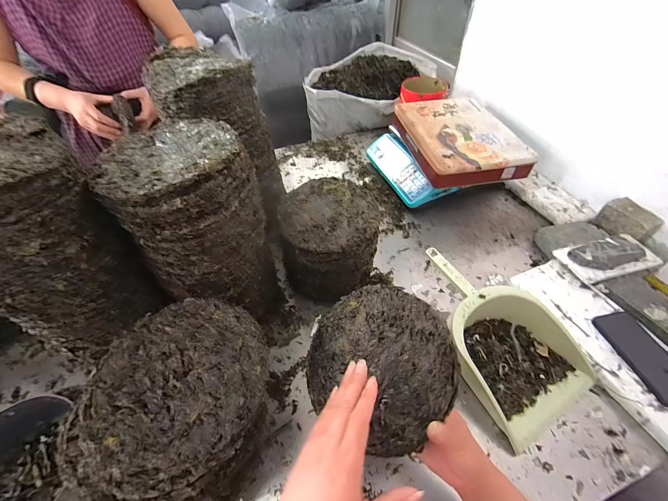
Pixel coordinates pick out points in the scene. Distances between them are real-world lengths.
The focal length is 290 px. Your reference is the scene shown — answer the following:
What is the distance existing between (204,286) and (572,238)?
0.87 meters

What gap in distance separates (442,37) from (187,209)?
163.7 cm

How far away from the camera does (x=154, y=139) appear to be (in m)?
0.45

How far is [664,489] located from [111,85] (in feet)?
5.65

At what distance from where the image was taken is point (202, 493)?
1.138ft

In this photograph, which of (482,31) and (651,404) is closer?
(651,404)

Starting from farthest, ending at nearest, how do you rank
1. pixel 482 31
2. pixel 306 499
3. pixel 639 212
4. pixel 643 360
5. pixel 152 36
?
pixel 482 31 > pixel 152 36 > pixel 639 212 > pixel 643 360 > pixel 306 499

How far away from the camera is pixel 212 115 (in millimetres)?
568

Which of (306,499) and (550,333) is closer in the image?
(306,499)

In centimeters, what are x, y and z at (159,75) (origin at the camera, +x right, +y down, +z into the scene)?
(-32.9, -33.0, 55.1)

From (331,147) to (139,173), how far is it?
874 millimetres

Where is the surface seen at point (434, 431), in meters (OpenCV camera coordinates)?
(0.106, 0.190, 0.307)

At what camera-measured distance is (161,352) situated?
0.37 metres

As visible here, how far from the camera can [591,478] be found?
1.485 ft

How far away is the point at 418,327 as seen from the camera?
14.32 inches

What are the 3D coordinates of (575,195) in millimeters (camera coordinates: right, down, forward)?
(739, -167, 897)

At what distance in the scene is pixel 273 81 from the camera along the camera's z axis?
157.3 cm

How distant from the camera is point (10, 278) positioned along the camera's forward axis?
36.2 cm

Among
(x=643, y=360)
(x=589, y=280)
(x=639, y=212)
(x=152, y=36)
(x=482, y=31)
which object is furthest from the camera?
(x=482, y=31)

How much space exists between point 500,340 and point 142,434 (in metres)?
0.60

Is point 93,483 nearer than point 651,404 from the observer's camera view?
Yes

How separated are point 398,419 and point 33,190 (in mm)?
494

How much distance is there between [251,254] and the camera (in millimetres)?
512
